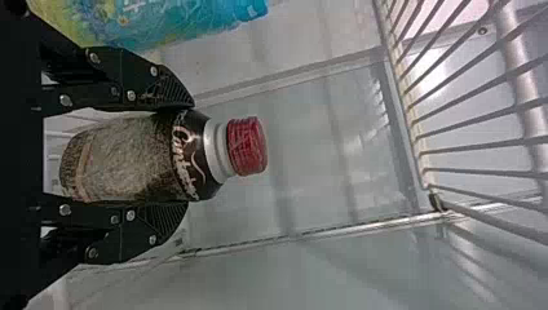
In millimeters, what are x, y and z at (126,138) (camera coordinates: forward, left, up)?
(171, 93, 9)

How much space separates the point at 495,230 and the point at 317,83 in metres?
0.224

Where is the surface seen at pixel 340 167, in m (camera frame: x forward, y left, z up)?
(0.326, -0.072, -0.016)

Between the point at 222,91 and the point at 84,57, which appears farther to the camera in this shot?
the point at 222,91

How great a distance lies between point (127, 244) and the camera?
4.99 inches

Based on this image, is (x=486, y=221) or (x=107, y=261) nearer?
(x=107, y=261)

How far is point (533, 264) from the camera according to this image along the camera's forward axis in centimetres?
14.5

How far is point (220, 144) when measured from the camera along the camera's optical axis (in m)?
0.180

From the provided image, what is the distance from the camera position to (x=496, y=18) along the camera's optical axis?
14.2 centimetres

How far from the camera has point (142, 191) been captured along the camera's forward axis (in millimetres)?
170

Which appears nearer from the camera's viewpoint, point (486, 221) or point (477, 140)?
point (486, 221)

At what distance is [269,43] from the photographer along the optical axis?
33.7 centimetres

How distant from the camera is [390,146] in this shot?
0.318 m

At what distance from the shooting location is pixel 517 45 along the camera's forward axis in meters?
0.135

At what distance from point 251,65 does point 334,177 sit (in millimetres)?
167

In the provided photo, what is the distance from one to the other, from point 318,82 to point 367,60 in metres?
0.061

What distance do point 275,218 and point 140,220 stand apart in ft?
0.703

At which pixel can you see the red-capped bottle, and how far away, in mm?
(239, 146), 180 mm
